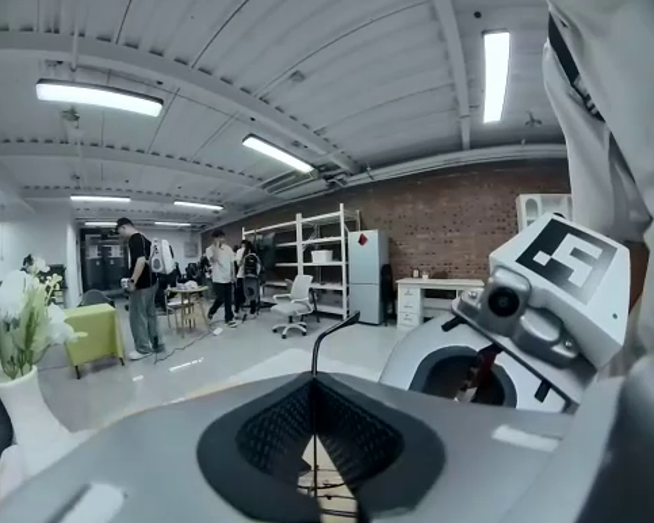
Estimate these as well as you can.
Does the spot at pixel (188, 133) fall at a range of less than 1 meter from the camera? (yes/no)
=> no
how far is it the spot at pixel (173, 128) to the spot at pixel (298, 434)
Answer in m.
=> about 3.15 meters
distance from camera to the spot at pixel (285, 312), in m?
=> about 2.79 meters
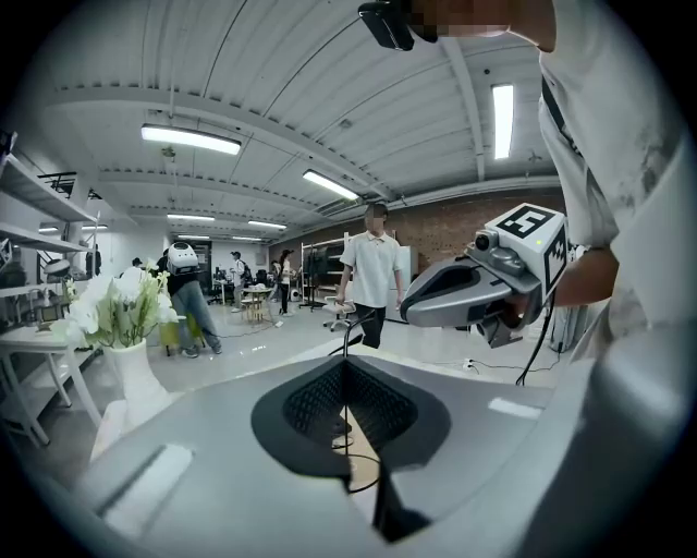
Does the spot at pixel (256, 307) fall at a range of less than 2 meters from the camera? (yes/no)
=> no
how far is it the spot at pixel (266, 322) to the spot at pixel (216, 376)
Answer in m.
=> about 1.85 meters
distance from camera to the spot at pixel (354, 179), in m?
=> about 2.85 meters
